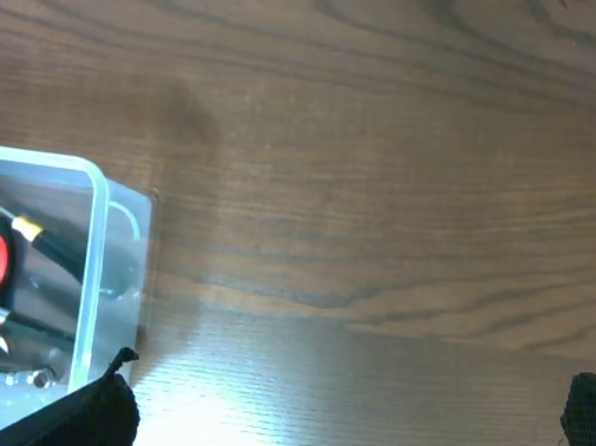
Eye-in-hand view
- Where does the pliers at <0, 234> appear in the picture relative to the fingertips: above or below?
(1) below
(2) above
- 2
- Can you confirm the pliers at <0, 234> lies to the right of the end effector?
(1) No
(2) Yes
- 1
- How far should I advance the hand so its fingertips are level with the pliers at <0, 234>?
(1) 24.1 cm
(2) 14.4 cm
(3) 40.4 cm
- 1
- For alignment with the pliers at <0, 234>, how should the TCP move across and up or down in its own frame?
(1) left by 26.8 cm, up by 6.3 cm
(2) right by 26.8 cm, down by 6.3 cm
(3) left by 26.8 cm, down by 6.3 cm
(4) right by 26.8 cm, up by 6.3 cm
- 3
